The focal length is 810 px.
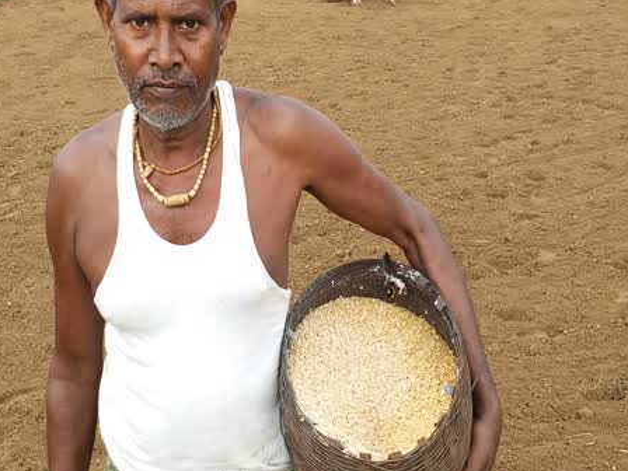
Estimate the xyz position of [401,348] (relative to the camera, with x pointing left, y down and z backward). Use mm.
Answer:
(-168, 216, -1567)

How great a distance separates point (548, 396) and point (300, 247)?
5.61ft

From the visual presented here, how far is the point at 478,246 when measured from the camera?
4623 mm

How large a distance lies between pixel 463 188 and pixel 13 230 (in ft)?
9.37

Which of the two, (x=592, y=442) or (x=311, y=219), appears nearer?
(x=592, y=442)

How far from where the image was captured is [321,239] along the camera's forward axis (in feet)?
15.4

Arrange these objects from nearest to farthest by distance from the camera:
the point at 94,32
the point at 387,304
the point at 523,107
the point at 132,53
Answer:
the point at 132,53
the point at 387,304
the point at 523,107
the point at 94,32

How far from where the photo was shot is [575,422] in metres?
3.25

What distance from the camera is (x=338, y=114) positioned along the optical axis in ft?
22.8

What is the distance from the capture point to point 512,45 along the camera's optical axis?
9.36m

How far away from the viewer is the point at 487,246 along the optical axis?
4623 millimetres

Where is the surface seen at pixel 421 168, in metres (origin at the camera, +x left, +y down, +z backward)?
(-0.76, -0.47, -5.72)

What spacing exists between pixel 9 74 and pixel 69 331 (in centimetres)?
717

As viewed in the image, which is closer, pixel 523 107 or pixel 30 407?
pixel 30 407

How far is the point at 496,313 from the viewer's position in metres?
3.98

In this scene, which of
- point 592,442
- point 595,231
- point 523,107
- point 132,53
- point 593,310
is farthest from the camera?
point 523,107

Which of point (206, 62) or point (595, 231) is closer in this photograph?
point (206, 62)

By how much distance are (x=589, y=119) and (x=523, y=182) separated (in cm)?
160

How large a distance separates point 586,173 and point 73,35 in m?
6.74

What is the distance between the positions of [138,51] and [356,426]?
0.75 meters

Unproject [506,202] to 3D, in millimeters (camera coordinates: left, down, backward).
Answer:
(-1226, -212, -5157)

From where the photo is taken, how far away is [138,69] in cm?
137

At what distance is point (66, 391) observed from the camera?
162 centimetres
